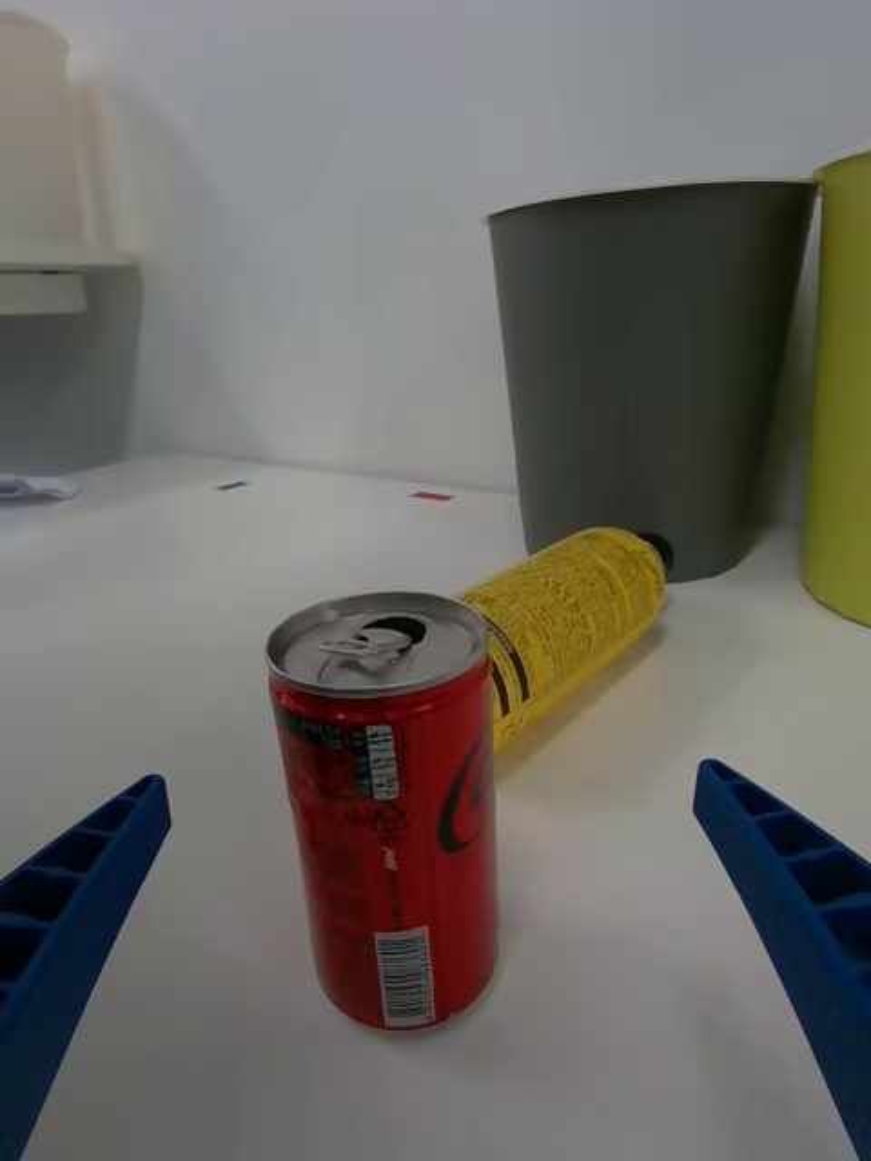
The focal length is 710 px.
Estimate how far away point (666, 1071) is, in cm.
17.0
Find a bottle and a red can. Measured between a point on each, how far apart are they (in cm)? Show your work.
Bottle: pixel (563, 626), depth ≈ 29.3 cm
Red can: pixel (389, 808), depth ≈ 15.2 cm
Difference in the image plane ≈ 7.0 cm
Depth difference = 29.3 - 15.2 = 14.1 cm
Distance = √(difference in the image plane² + depth difference²) = √(7.0² + 14.1²) = 15.7 cm
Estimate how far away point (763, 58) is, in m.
0.46
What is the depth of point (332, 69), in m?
0.67
